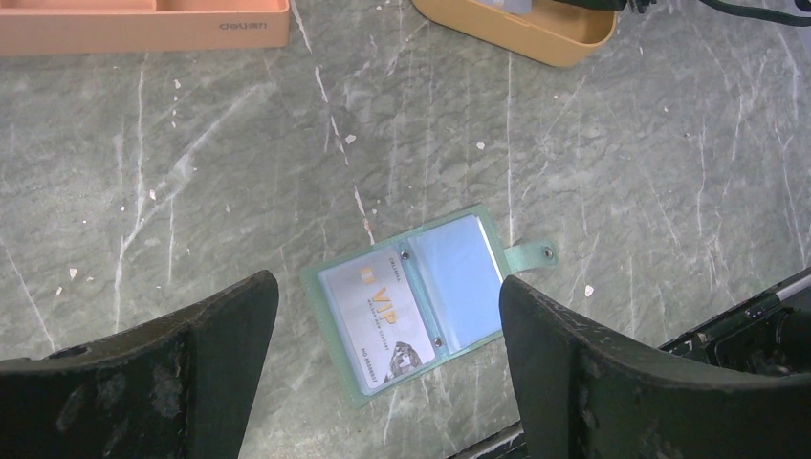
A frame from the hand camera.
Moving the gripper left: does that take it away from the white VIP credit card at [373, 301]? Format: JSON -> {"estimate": false}
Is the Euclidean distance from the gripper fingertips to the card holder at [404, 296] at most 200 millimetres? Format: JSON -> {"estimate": true}
